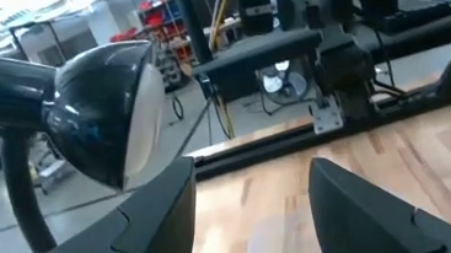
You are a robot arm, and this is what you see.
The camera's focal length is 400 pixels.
- Tell me the sideways distance I'd have to cover to line up with the lamp at (73, 102). A rough figure will do.
- Left 117 millimetres.
- What is the depth value of the lamp at (73, 102)? A rough figure will do.
- About 294 millimetres.
